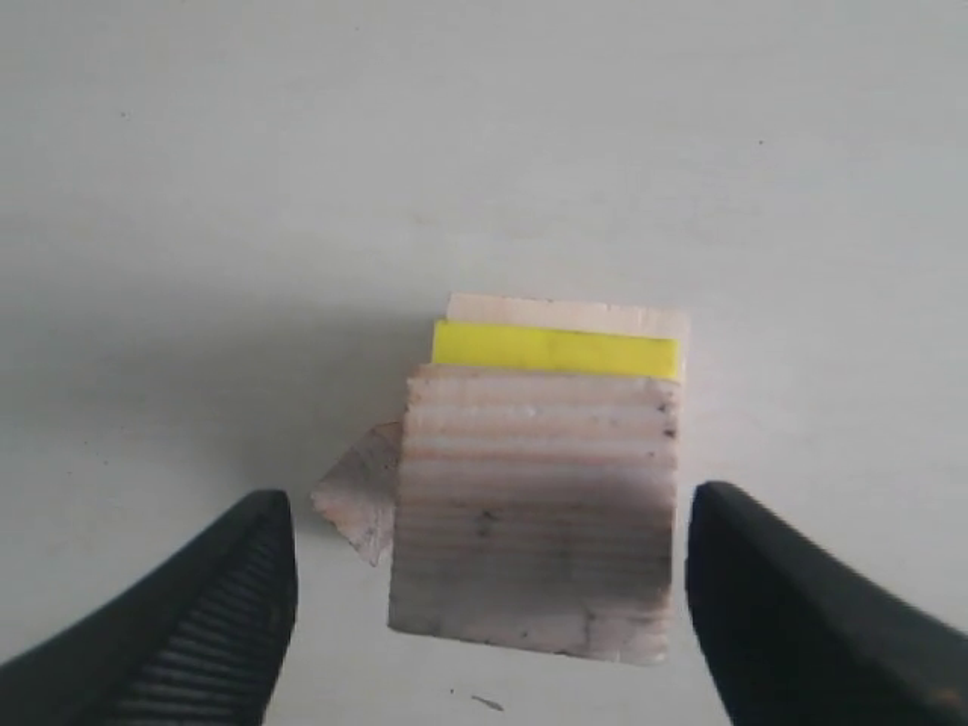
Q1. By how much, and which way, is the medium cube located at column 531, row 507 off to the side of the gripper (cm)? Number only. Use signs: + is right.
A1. +0.7

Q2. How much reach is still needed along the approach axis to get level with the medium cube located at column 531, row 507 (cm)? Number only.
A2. 1.3

